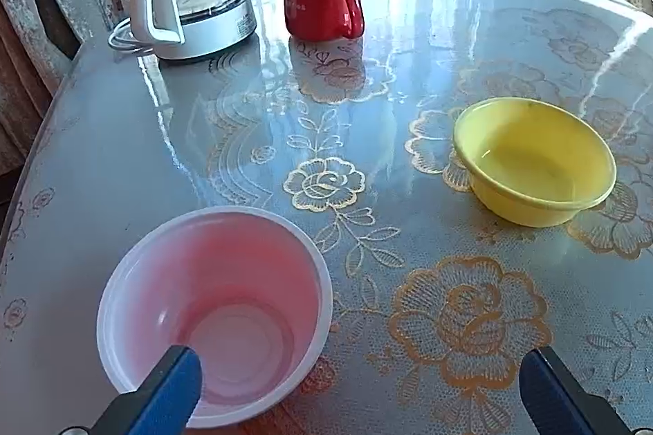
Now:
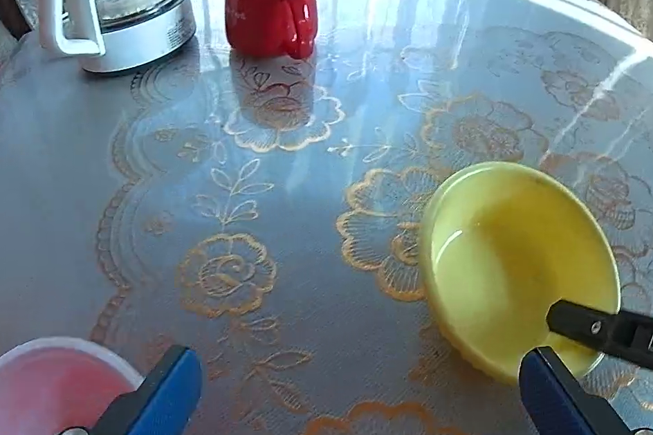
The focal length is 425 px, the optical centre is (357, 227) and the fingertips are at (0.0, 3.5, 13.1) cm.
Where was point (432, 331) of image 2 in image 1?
[489, 210]
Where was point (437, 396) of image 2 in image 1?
[500, 251]
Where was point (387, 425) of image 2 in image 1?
[467, 273]
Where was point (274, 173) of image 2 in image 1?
[350, 117]
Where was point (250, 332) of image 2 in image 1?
[351, 219]
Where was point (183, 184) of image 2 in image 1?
[276, 129]
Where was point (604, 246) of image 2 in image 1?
[604, 151]
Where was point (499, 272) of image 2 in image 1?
[523, 168]
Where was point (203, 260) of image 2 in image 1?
[304, 176]
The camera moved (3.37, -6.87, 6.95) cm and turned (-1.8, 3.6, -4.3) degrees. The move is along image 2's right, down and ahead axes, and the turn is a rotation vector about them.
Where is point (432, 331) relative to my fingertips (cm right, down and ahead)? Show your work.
Match in image 1: (489, 210)
Lens distortion: small
With the camera's turn undone = (489, 210) rotated by (1.8, -3.6, 4.3) degrees = (462, 206)
Shift in y = 206 - 331 = -125 px
Pixels from centre = 206 - 227 = -21 px
Depth = (focal length * move down - pixels from centre * move ahead) / shift = (425 * (-6.87) - (-21) * 6.95) / (-125) = (-2919.75 - (-145.95)) / (-125) = -2773.8 / (-125) = 22.2 cm
Right of the camera ~ 4.1 cm
Down from the camera ~ 5.6 cm
From the fingertips = (right, down, depth) - fingertips = (4.1, 5.6, 22.2) - (0.0, 3.5, 13.1) = (4.1, 2.1, 9.1) cm
Is that point where the fingertips would close? no
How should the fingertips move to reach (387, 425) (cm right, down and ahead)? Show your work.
Match in image 1: (467, 273)
Lens distortion: too large to triangulate
Depth ~ 18.3 cm
Right of the camera ~ 1.4 cm
Down from the camera ~ 9.3 cm
From the fingertips = (right, down, depth) - fingertips = (1.4, 9.3, 18.3) - (0.0, 3.5, 13.1) = (1.4, 5.8, 5.2) cm
Is that point where the fingertips would close? no
